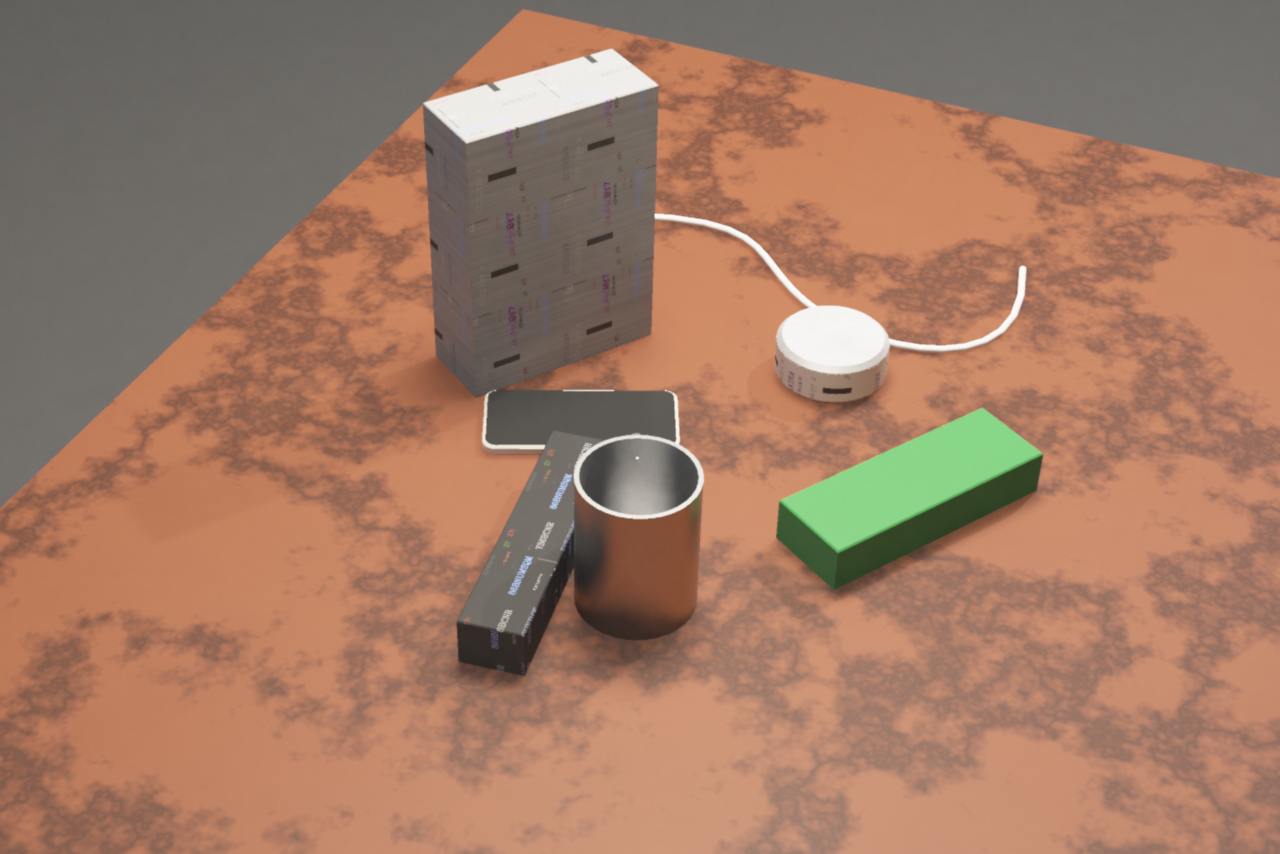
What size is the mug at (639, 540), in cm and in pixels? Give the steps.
Real span ≈ 13.3 cm
Endpoints: (639, 433), (639, 639)
Apparent span = 639 - 433 = 206 px
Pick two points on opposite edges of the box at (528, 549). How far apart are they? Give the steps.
Real span ≈ 5.3 cm
Endpoints: (500, 537), (572, 569)
Apparent span = √((572 - 500)² + (569 - 537)²) = 79 px
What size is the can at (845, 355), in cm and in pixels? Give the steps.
Real span ≈ 8.2 cm
Endpoints: (776, 350), (887, 358)
Apparent span = √((887 - 776)² + (358 - 350)²) = 111 px
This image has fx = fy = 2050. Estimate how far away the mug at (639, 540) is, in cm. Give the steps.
Depth = focal length · real span / apparent span = 2050 · 13.3 / 206 = 132.4 cm
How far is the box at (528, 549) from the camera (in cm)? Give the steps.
Depth = focal length · real span / apparent span = 2050 · 5.3 / 79 = 137.5 cm
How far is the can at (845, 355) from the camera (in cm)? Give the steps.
Depth = focal length · real span / apparent span = 2050 · 8.2 / 111 = 151.4 cm
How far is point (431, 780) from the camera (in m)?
1.23
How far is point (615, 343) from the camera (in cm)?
157.6
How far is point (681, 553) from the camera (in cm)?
129.7
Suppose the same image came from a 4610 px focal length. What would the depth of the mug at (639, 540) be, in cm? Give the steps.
Depth = focal length · real span / apparent span = 4610 · 13.3 / 206 = 297.6 cm
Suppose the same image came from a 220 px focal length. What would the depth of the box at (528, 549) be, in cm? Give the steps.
Depth = focal length · real span / apparent span = 220 · 5.3 / 79 = 14.8 cm
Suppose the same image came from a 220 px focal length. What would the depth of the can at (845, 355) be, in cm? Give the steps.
Depth = focal length · real span / apparent span = 220 · 8.2 / 111 = 16.3 cm
